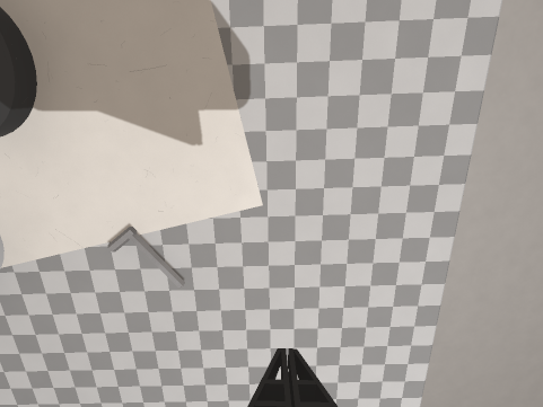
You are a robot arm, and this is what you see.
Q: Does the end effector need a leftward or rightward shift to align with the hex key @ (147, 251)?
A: left
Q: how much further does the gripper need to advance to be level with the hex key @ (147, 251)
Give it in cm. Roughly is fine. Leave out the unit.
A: 15
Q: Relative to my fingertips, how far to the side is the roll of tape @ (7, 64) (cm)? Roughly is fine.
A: left by 18
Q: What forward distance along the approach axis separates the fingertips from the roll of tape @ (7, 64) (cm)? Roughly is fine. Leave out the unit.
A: 13
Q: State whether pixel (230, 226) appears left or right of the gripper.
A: left
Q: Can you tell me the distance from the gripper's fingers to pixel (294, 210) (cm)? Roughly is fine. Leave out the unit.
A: 16
